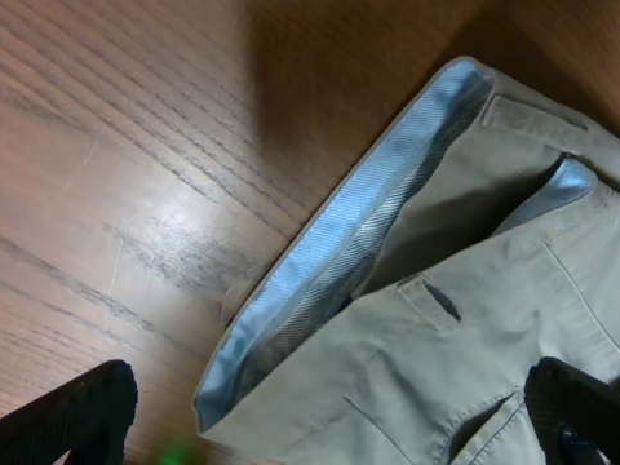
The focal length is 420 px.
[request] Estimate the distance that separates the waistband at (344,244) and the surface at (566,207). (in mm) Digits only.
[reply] 93
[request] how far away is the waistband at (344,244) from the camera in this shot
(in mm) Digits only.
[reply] 185
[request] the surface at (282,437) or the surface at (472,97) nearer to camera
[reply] surface at (472,97)
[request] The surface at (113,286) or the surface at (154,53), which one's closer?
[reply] surface at (154,53)
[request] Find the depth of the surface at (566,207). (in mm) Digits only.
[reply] 165
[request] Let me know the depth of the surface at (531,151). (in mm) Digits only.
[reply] 162
